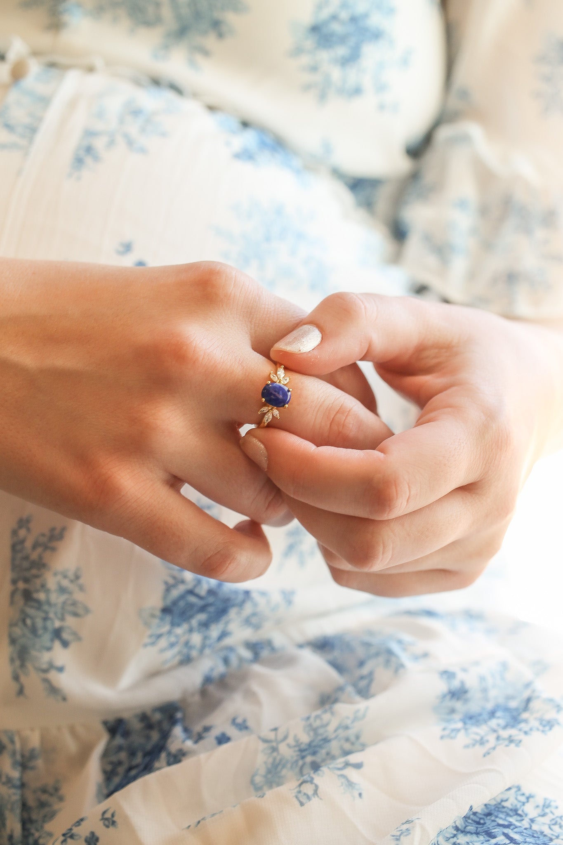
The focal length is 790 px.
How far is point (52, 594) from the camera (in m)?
0.250
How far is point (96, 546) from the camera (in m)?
0.247
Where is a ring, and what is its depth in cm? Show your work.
Pixel: (274, 395)
Endpoints: (264, 428), (283, 365)
Apparent span = √((283 − 264)² + (428 − 365)²) = 66 px
Actual span ≈ 1.8 cm
Distance from the camera = focal length × actual span / apparent span = 790 × 1.8 / 66 = 21.5 cm
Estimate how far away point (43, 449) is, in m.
0.221
